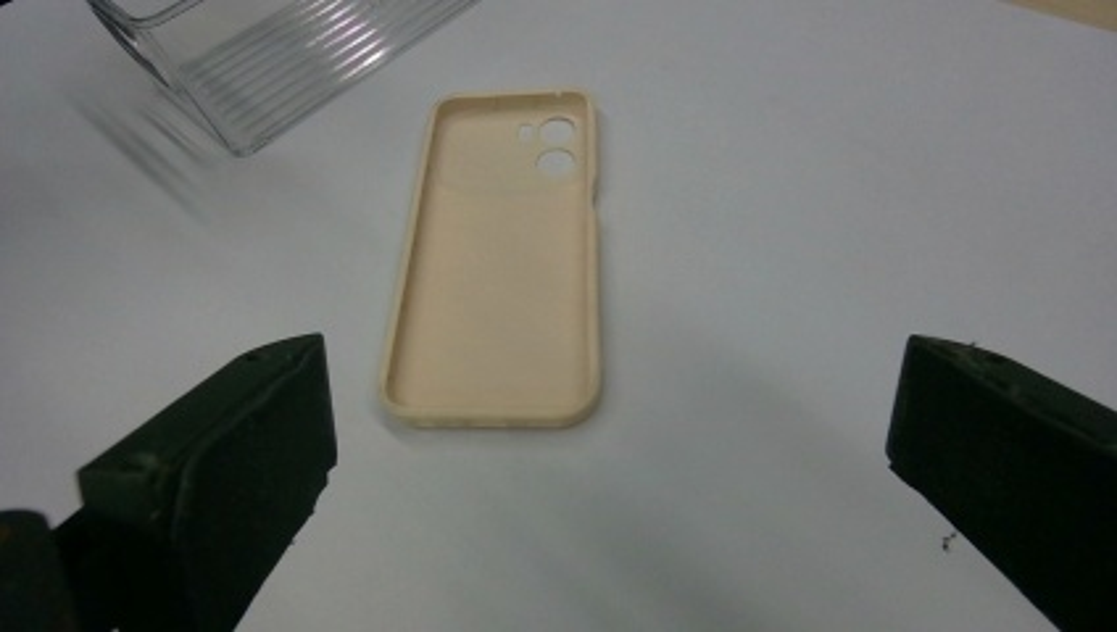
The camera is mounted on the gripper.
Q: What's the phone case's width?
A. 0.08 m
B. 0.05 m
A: A
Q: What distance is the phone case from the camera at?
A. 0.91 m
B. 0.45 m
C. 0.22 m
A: C
